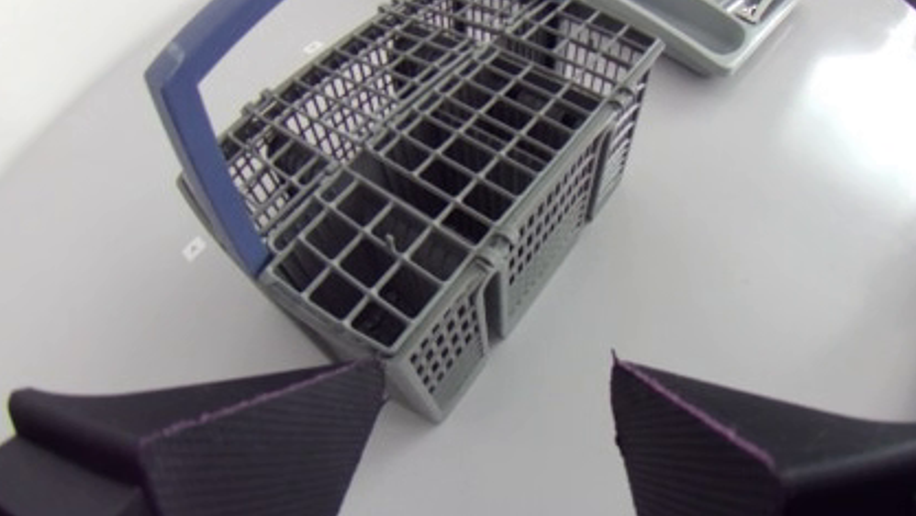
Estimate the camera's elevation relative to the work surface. 10.7 inches
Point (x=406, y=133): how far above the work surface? 4.6 inches
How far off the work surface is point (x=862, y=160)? 0.0 inches
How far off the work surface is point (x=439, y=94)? 4.7 inches
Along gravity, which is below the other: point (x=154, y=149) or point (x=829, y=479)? point (x=154, y=149)
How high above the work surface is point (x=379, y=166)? 4.5 inches
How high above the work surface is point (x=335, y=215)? 4.7 inches
